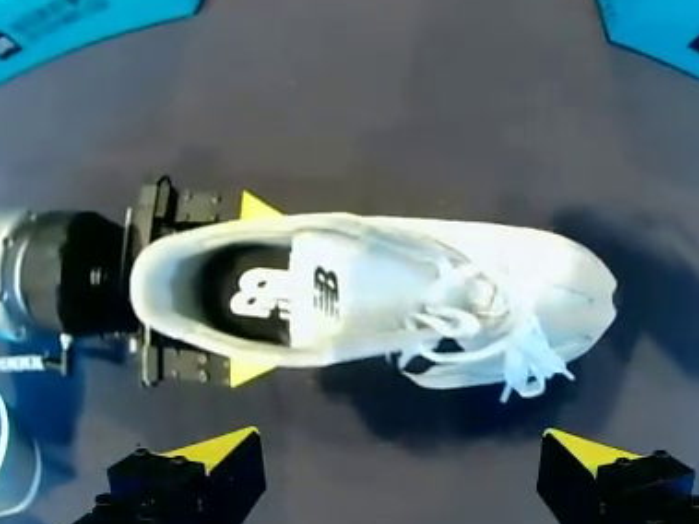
1. If I add a logo on one half, which half keeps it off the shoe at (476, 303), right or left?
left
2. For the shoe to be deleted by the crop, which half of the frame should be trimmed off, left or right?
right
3. Would the black insole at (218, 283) mostly fit inside a crop of the image's right half?
no
4. For someone facing the lens head-on, which arm, left or right, would have to reach across their body to touch the black insole?
left
